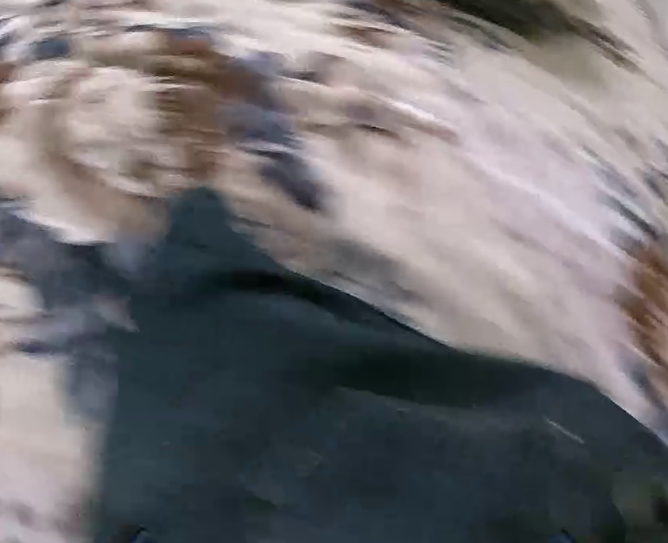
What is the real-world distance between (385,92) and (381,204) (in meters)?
0.104

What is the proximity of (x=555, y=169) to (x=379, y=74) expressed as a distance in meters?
0.148

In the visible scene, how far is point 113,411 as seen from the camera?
0.193m

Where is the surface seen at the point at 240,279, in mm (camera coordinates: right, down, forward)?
(-46, 3, 237)

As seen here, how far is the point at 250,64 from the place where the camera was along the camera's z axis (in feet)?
1.131

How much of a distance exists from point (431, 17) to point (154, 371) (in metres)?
0.389

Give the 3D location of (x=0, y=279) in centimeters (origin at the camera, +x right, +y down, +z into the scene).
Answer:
(-16.9, -0.7, 20.7)

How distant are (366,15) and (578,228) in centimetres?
24.6

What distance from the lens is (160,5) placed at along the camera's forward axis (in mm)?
367

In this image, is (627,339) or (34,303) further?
(627,339)

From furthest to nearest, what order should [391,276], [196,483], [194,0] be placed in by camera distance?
[194,0], [391,276], [196,483]

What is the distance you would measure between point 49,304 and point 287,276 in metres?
0.120

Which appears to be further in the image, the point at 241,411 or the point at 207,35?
the point at 207,35

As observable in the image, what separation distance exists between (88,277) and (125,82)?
6.82 inches

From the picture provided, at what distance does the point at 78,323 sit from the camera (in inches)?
8.19

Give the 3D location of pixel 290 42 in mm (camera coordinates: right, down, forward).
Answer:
(-33, -176, 341)

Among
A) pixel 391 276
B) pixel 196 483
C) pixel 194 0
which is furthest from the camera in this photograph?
pixel 194 0

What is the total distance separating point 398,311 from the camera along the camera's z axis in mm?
253

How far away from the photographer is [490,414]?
216 millimetres

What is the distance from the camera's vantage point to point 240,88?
1.082 feet

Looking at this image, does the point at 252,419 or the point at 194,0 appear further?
the point at 194,0

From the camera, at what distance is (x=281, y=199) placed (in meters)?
0.276

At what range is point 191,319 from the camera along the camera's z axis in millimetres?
220
